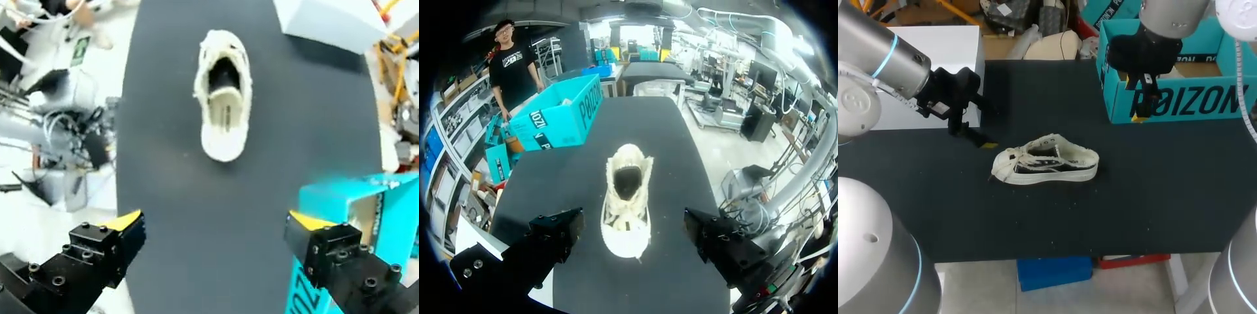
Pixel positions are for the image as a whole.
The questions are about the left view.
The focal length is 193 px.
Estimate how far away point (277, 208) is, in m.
0.36
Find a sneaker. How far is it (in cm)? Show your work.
Pixel: (222, 97)
Opposite edges: (192, 96), (252, 96)
Apparent size = 252 - 192 = 60 px
Physical size ~ 9.3 cm
Depth = focal length * physical size / apparent size = 193 * 9.3 / 60 = 29.9 cm
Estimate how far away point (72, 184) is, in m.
0.79
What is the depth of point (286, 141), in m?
0.38
